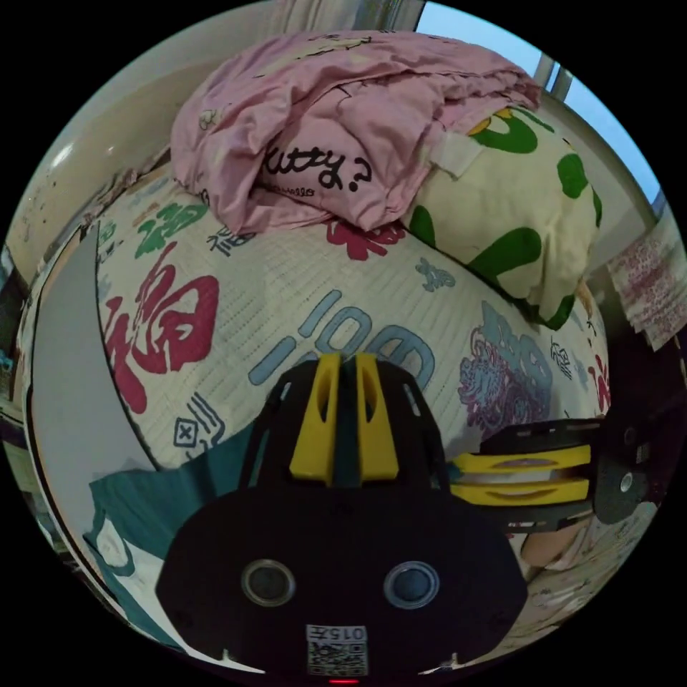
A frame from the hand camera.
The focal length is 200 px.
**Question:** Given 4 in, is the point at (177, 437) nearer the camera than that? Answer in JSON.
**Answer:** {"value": false}

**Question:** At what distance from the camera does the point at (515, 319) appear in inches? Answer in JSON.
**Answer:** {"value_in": 9.2}

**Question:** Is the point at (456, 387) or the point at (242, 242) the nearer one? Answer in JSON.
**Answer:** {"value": "point at (456, 387)"}

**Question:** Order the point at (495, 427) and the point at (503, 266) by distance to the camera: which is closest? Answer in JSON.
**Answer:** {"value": "point at (495, 427)"}

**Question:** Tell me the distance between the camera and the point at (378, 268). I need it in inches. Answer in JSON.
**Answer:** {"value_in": 8.8}

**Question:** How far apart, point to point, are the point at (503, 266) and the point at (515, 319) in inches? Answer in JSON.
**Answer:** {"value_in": 3.5}

